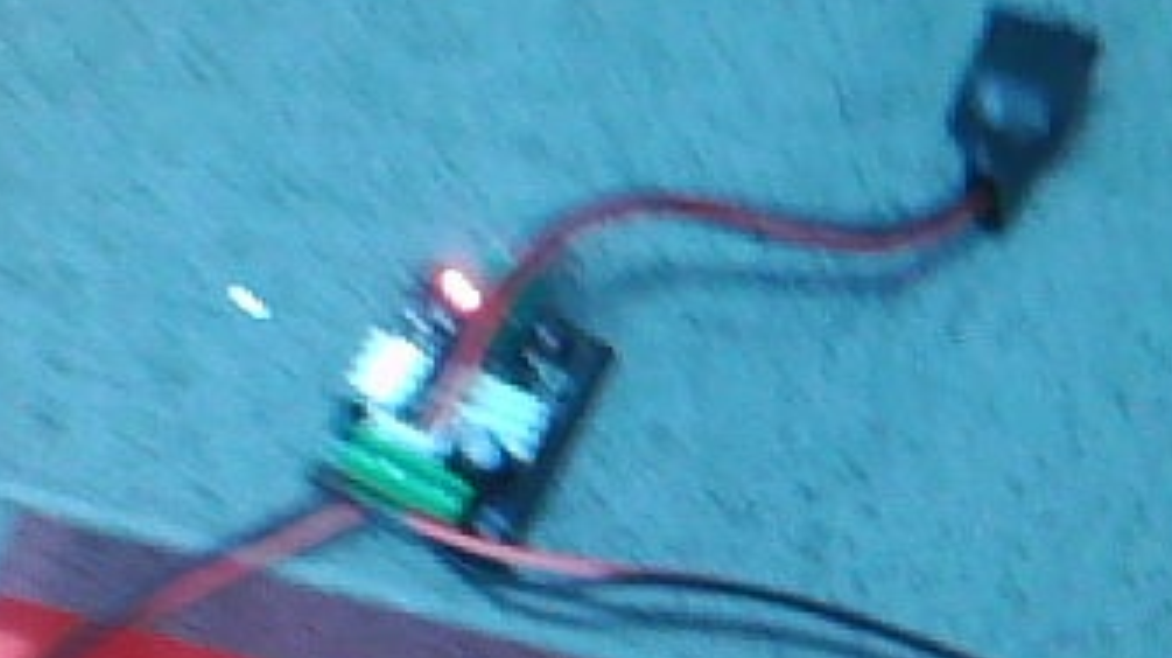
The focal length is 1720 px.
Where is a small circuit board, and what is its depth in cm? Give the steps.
Pixel: (474, 467)
Edge pixels: (358, 351), (561, 453)
Apparent size = √((561 - 358)² + (453 - 351)²) = 227 px
Actual size ≈ 3.7 cm
Distance from the camera = focal length × actual size / apparent size = 1720 × 3.7 / 227 = 28.0 cm
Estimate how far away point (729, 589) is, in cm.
27.3
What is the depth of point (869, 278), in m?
0.30
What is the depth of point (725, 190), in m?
0.31
